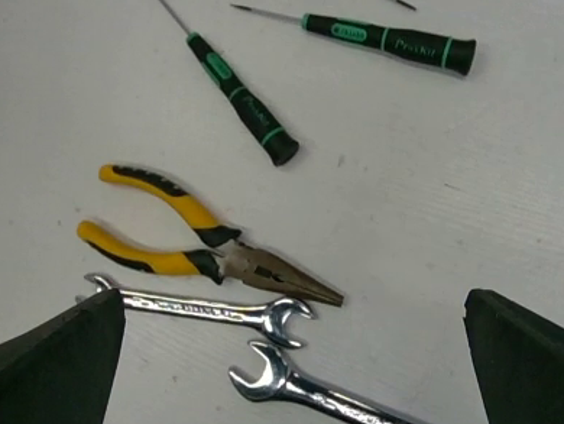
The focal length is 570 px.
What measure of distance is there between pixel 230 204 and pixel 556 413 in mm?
253

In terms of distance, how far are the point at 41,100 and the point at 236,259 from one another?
17.4cm

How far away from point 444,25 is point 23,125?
0.889 feet

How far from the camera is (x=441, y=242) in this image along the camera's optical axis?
0.30 m

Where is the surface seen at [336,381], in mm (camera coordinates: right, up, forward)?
(30, -92, 308)

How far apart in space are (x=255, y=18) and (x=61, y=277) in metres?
0.20

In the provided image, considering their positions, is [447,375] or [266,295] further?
[266,295]

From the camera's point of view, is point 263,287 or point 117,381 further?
point 117,381

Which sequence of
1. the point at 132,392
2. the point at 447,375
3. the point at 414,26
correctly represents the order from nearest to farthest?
the point at 447,375, the point at 414,26, the point at 132,392

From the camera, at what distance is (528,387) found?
10.7 cm

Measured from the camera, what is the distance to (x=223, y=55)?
344 mm

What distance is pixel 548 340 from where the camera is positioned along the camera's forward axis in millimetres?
103

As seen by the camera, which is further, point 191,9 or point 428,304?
point 191,9

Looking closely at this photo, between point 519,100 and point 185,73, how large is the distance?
0.19 metres

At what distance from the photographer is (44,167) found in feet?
1.21

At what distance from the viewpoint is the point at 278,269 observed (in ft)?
1.03

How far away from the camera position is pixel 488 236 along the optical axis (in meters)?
0.29

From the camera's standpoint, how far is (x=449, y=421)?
291mm

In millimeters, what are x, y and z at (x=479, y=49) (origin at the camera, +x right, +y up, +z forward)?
(107, 88, 305)

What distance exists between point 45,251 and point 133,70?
12.7 cm

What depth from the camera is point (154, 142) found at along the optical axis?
0.35 meters

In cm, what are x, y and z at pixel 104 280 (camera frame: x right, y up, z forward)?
(-10.8, -4.1, 34.9)

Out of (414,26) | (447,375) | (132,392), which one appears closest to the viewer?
(447,375)
